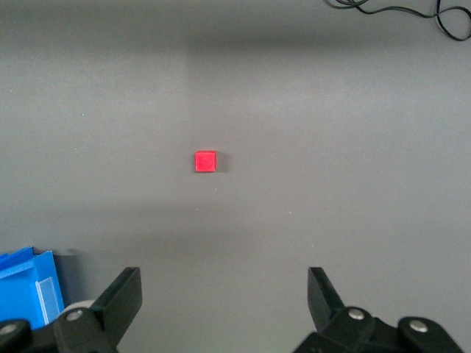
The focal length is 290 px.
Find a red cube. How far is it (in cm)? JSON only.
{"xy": [204, 158], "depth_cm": 54.9}
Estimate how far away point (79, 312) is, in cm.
10.7
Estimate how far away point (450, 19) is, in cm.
51.1
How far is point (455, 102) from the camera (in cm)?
53.6
